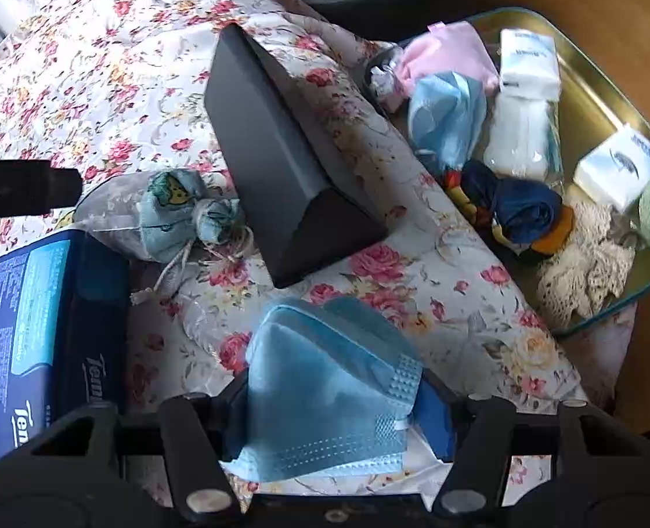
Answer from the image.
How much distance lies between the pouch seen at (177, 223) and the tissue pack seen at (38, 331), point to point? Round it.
About 10 cm
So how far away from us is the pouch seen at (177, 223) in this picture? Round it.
About 22 cm
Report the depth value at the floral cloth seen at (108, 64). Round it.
About 37 cm
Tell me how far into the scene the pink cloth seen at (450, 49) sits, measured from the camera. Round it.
About 31 cm
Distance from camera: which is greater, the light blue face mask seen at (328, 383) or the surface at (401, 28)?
The surface at (401, 28)
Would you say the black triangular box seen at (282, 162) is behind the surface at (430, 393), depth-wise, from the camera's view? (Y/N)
Y
